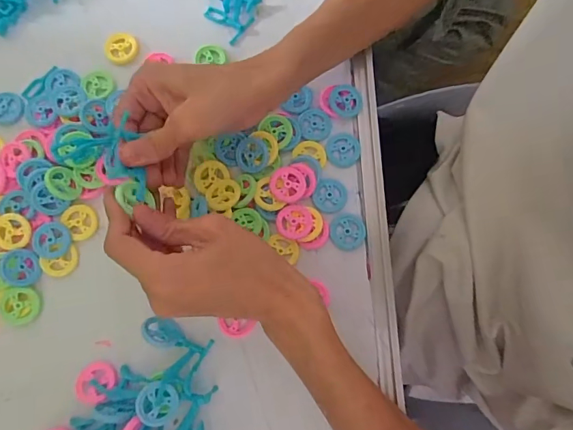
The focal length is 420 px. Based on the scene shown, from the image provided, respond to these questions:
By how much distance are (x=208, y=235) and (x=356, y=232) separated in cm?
13.8

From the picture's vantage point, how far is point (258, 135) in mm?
358

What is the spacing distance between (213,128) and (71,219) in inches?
6.21

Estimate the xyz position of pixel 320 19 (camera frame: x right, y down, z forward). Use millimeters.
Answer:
(26, -149, 322)

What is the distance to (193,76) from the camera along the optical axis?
11.68 inches

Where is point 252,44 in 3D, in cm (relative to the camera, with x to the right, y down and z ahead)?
(-3.2, -15.9, 39.4)

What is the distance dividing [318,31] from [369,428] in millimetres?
280

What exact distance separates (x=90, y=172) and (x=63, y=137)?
0.035 meters

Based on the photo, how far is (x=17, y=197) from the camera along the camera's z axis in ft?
1.159

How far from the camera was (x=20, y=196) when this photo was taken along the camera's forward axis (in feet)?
1.161

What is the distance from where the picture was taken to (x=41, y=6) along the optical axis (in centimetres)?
39.2

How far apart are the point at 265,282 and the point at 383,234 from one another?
197 millimetres

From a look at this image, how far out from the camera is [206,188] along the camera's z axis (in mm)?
357

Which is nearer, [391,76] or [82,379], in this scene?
[82,379]

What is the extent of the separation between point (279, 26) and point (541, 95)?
23.3 cm

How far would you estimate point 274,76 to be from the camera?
0.987ft

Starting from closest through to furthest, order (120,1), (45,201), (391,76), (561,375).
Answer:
(561,375) < (45,201) < (120,1) < (391,76)

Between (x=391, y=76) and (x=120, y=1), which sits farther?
(x=391, y=76)

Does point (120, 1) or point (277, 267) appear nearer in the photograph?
point (277, 267)

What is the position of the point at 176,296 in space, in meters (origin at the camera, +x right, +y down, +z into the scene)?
(-0.066, 0.049, 0.253)

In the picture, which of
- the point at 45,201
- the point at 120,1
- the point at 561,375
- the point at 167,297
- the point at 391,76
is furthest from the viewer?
the point at 391,76

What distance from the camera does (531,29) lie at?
0.322 metres

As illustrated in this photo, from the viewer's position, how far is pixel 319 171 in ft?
1.184
